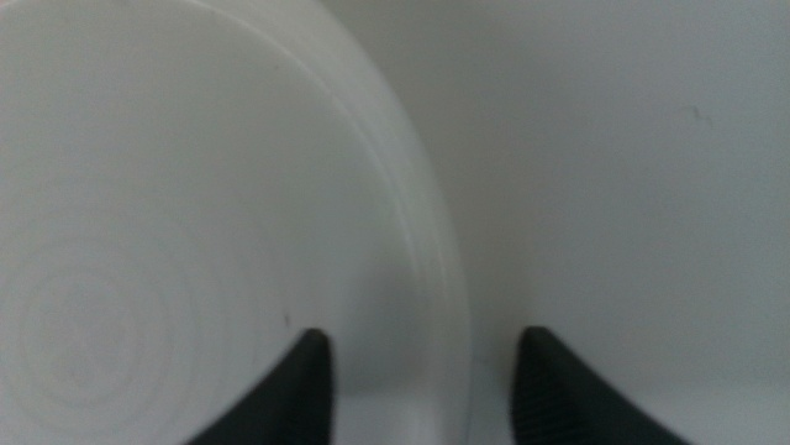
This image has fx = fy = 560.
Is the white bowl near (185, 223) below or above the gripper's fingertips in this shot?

Above

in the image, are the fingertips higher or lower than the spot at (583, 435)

Higher

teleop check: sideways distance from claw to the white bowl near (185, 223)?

Left: 5.4cm

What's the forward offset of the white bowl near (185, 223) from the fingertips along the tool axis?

Around 2.1cm

